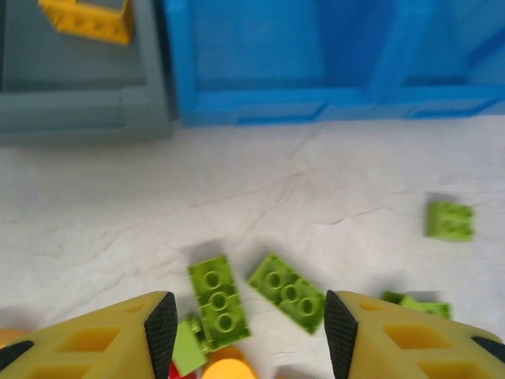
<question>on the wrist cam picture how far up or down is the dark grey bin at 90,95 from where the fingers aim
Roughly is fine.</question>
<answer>Up 4cm</answer>
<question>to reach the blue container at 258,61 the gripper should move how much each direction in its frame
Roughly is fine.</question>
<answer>Right 1cm, then up 5cm, then forward 25cm</answer>
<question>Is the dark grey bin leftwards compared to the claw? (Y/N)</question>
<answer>Y</answer>
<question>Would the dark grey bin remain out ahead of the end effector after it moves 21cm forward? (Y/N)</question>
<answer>N</answer>
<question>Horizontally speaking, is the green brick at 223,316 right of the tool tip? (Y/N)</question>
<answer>N</answer>
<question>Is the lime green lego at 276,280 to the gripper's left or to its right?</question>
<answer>Right</answer>
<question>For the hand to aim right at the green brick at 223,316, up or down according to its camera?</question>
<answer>Down</answer>
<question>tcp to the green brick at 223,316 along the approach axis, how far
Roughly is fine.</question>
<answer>Approximately 10cm</answer>
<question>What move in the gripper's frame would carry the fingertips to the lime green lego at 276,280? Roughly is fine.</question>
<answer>Right 2cm, then down 10cm, then forward 12cm</answer>
